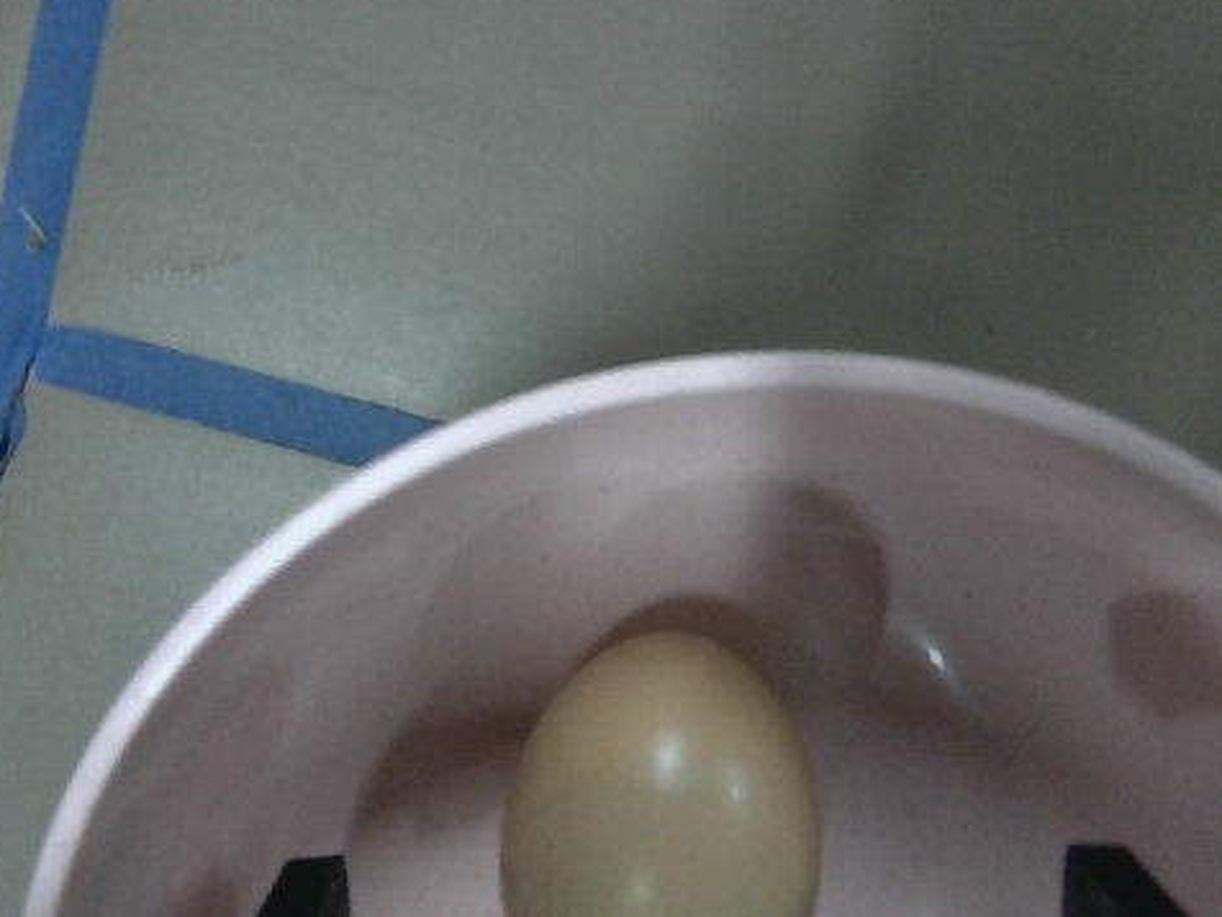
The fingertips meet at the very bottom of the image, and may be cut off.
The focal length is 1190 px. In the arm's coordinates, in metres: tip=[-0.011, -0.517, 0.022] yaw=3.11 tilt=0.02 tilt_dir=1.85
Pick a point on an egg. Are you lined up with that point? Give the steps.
Egg: at (663, 815)
Spot straight below the gripper: (696, 885)
Offset right in the picture ≈ -0.004 m
Offset up in the picture ≈ 0.014 m
Picture right, in the arm's axes = (cos(yaw), sin(yaw)) = (cos(3.11), sin(3.11)) = (-1.000, 0.032)
Picture up, in the arm's axes = (-sin(yaw), cos(yaw)) = (-0.032, -1.000)
Move = offset right × picture right + offset up × picture up = -0.004 × (-1.000, 0.032) + 0.014 × (-0.032, -1.000) = (0.004, -0.014) m
New position = tip + move = (-0.011, -0.517) + (0.004, -0.014) = (-0.007, -0.531) m
Length of the move = √(0.004² + (-0.014)²) = 0.015 m
Lined up (within 0.02 m)? 0.015 < 0.02, so yes
